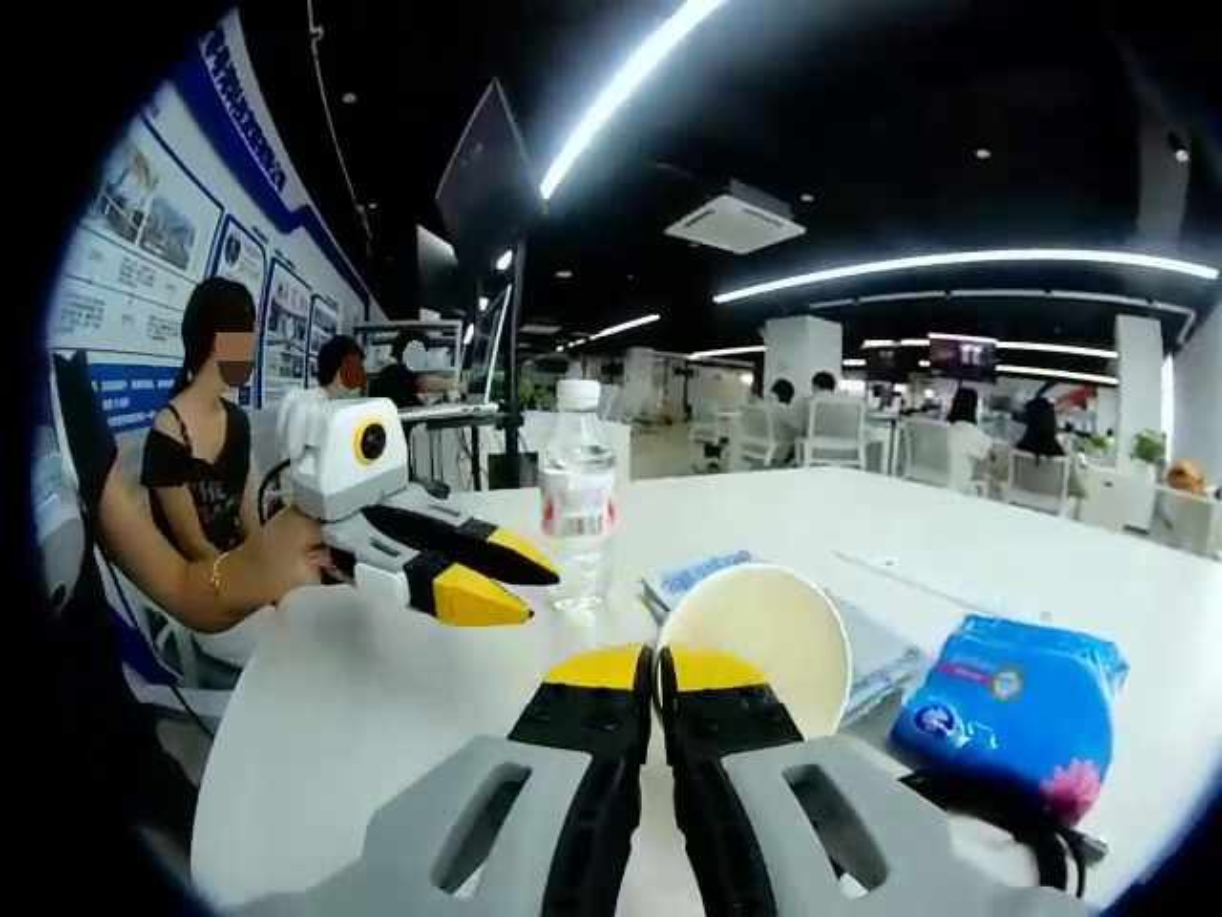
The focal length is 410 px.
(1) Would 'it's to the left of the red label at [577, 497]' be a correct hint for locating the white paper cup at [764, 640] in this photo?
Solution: no
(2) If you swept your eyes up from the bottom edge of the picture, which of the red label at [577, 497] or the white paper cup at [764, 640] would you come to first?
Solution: the white paper cup
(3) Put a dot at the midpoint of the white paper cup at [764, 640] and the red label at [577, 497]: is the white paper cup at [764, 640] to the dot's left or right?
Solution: right
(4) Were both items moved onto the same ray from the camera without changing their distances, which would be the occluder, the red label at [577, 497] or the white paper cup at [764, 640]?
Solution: the white paper cup
